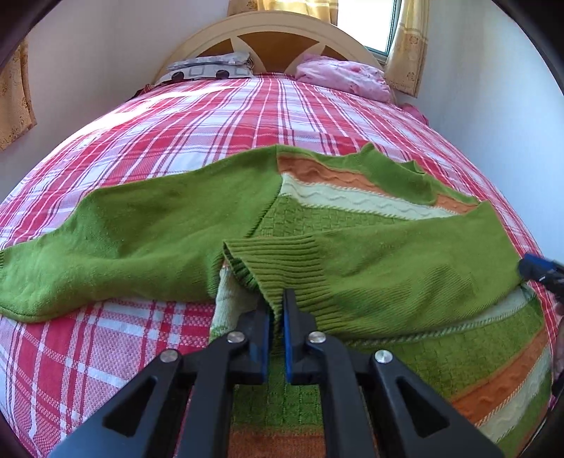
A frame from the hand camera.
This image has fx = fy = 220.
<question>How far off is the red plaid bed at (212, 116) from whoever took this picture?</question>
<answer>0.367m</answer>
